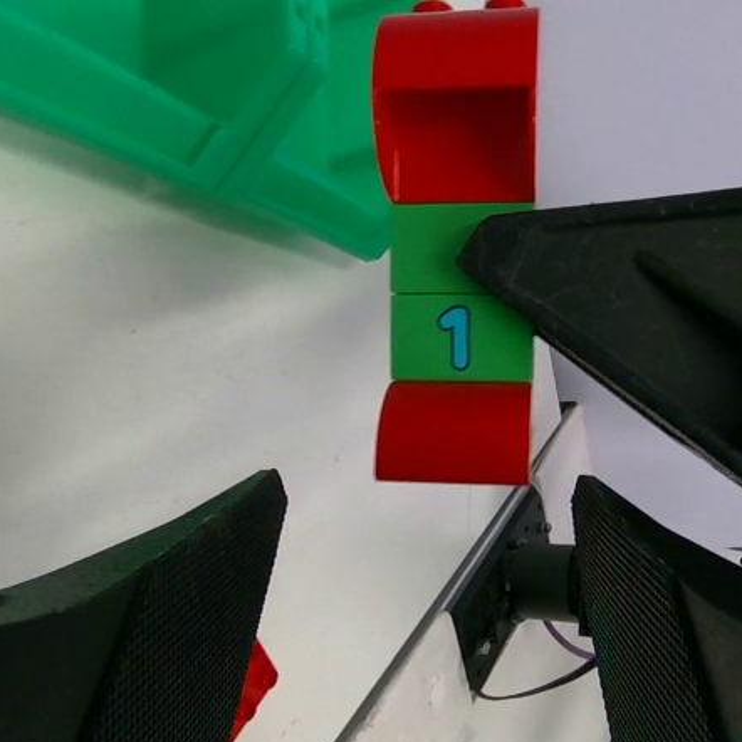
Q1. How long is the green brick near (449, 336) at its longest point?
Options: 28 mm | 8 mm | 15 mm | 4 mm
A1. 28 mm

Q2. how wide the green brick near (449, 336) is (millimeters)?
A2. 17 mm.

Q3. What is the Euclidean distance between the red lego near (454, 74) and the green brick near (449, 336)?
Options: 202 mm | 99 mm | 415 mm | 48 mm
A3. 48 mm

